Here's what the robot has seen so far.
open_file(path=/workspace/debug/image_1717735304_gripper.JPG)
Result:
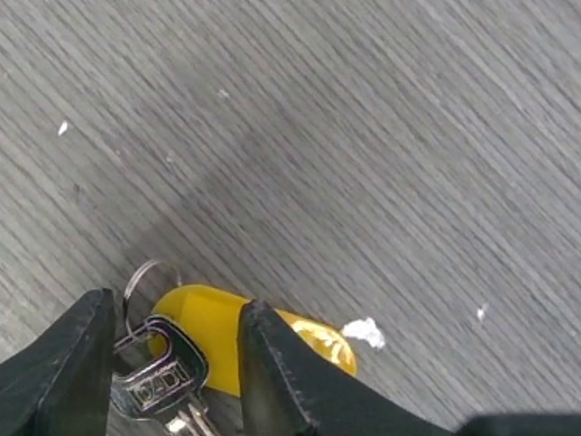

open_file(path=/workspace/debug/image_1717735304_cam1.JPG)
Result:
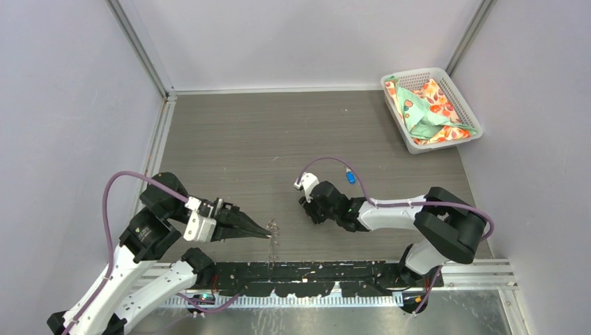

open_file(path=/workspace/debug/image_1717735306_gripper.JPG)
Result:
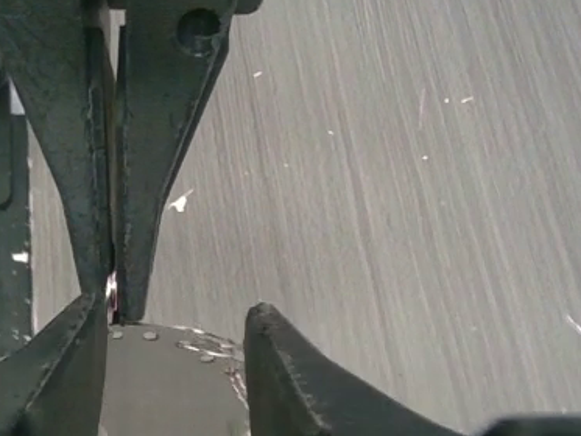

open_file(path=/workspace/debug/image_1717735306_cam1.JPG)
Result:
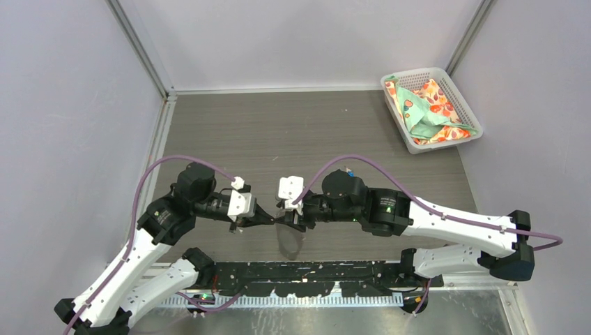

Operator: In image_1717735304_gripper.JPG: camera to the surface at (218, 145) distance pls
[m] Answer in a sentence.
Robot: Its depth is about 0.152 m.
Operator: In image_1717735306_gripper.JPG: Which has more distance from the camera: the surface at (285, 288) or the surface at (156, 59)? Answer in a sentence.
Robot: I think the surface at (285, 288).
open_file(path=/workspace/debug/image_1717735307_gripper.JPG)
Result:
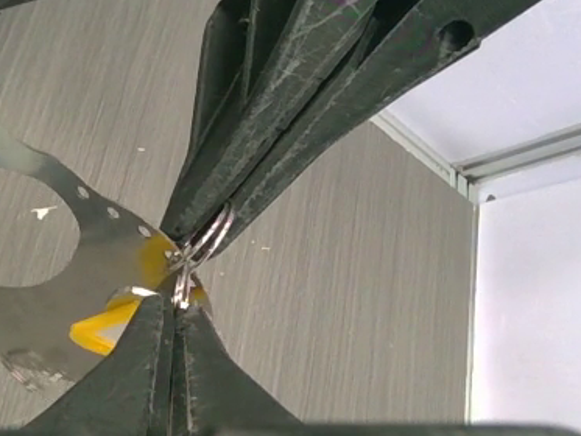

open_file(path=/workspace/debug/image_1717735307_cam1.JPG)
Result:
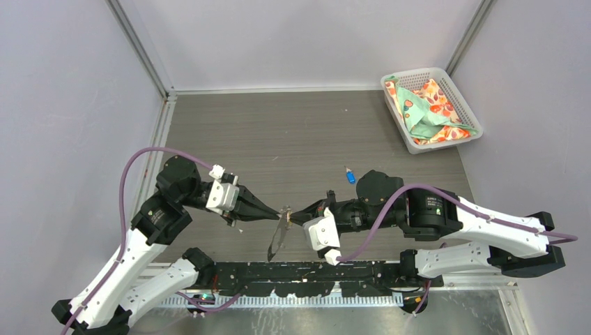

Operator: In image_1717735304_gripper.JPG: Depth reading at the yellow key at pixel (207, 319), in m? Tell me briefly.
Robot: 0.149 m.
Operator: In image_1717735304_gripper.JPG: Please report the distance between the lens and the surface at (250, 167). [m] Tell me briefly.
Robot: Approximately 0.153 m.
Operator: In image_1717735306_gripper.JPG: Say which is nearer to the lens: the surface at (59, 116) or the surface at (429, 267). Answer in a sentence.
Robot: The nearer one is the surface at (59, 116).
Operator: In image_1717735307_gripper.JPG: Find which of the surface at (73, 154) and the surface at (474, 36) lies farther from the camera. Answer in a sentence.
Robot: The farther one is the surface at (73, 154).
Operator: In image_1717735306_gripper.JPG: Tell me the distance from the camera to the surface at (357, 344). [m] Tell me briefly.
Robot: Roughly 0.454 m.
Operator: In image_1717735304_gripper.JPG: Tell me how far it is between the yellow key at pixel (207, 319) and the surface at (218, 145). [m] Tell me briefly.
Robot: Best guess: 0.039 m.
